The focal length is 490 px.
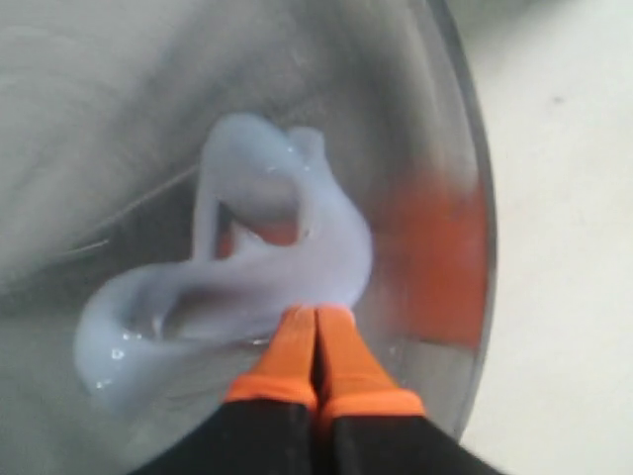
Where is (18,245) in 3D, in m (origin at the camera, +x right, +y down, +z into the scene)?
(-0.064, 0.007, 0.107)

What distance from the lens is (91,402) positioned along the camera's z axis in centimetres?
11.9

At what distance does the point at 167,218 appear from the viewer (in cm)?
11.3

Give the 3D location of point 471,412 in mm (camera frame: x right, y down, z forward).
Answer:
(47, 59, 149)

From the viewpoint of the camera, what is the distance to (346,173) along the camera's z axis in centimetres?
11.9

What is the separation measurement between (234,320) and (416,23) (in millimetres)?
82

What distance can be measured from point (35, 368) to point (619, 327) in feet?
0.54

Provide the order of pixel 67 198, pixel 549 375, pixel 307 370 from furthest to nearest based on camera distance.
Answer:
pixel 549 375, pixel 67 198, pixel 307 370

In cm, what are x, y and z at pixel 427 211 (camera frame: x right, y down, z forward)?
(2.9, -0.1, 12.5)

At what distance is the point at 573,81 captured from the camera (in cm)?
12.8

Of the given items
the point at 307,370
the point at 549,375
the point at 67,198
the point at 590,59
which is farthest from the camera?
the point at 549,375

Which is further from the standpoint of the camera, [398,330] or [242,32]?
[398,330]

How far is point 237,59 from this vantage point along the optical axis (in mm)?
107

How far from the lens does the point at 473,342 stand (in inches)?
5.51

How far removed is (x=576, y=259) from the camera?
0.14 metres

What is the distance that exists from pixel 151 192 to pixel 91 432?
0.06m

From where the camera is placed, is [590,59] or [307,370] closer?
[307,370]

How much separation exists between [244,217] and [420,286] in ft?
0.17

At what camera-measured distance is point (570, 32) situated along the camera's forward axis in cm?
12.4

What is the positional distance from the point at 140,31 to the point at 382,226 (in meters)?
0.07

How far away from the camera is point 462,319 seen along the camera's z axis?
0.447 feet

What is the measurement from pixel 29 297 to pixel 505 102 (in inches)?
4.86

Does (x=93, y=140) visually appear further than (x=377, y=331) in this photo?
No
